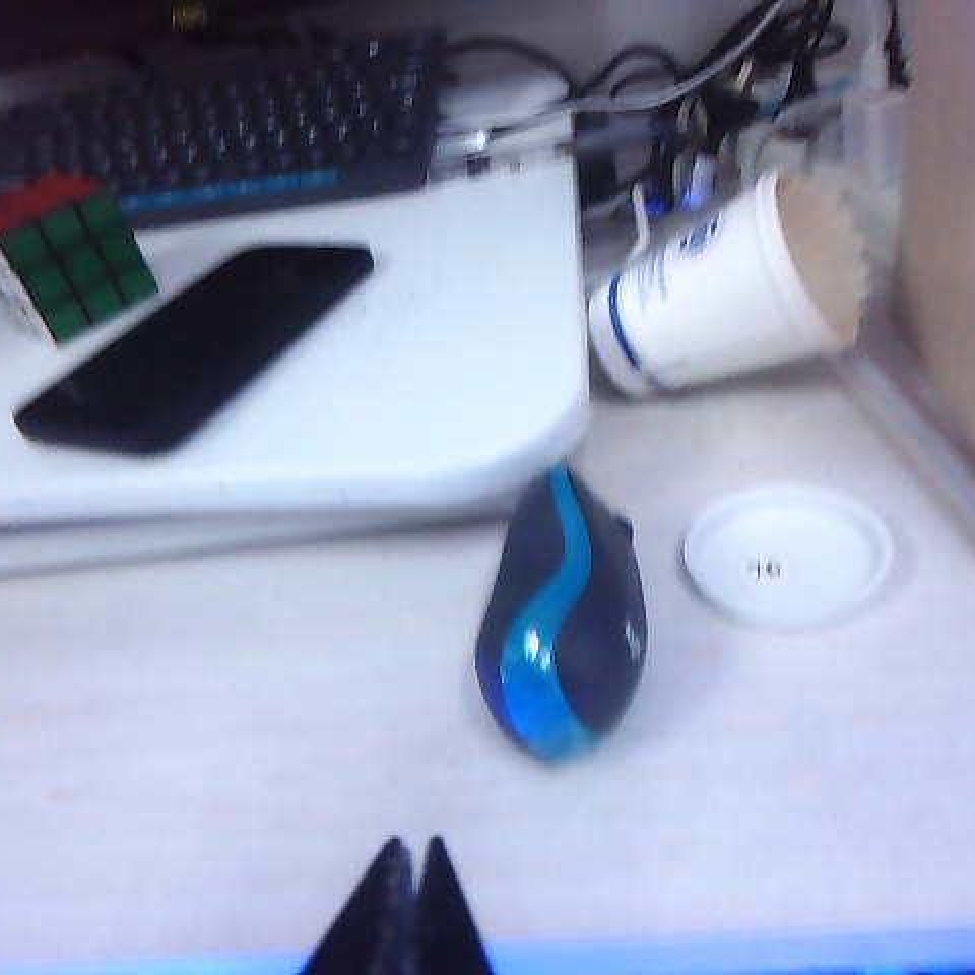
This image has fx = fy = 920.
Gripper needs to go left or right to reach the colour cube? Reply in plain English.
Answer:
The lateral correction needed for the colour cube is to the left.
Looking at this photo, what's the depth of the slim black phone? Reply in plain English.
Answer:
From the lens, the slim black phone is about 15.1 inches away.
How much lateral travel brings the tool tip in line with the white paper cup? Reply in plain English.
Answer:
Lining my fingers up with the white paper cup takes a sideways move of 3.4 inches right.
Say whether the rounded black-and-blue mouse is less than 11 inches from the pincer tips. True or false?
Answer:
true
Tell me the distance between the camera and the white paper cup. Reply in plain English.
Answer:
The white paper cup sits 13.6 inches from the camera.
